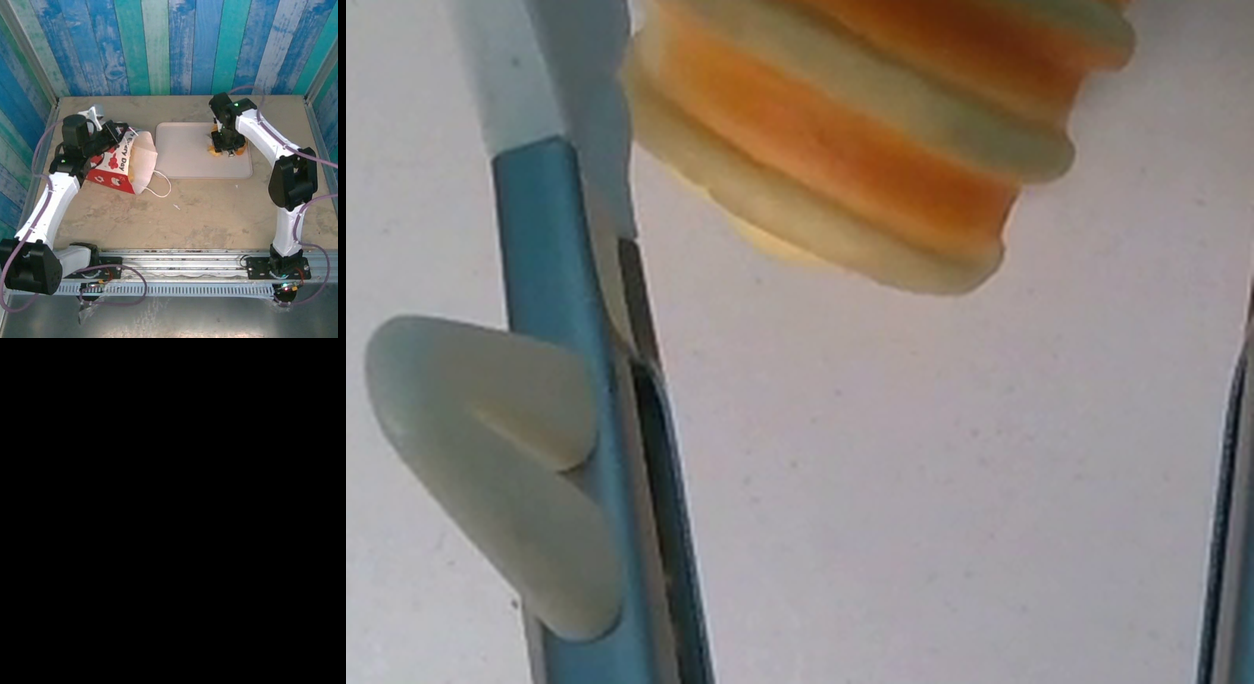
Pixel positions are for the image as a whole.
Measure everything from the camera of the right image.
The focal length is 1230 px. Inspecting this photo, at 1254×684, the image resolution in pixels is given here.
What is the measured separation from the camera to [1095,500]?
196mm

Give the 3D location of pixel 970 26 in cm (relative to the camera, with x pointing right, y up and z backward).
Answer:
(1.9, 3.5, -13.7)

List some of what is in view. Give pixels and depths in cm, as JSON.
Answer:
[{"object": "ridged croissant", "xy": [877, 52], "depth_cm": 13.9}]

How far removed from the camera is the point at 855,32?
0.139 m

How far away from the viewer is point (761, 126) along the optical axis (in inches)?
5.75

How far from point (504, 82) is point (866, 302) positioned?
10.2cm

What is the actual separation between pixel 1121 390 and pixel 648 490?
126mm

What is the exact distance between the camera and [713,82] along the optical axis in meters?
0.146

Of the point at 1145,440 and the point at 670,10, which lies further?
the point at 1145,440

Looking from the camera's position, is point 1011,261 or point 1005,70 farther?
point 1011,261

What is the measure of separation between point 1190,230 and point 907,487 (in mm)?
60

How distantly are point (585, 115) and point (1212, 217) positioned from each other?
0.121 metres

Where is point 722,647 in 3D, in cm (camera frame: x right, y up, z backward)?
(-1.3, -5.1, -20.4)

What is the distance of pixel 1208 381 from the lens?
0.191 meters

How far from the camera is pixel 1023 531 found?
7.78 inches

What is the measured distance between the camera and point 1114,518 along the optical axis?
196 mm

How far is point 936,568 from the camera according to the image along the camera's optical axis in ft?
0.655

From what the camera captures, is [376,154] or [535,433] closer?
[535,433]
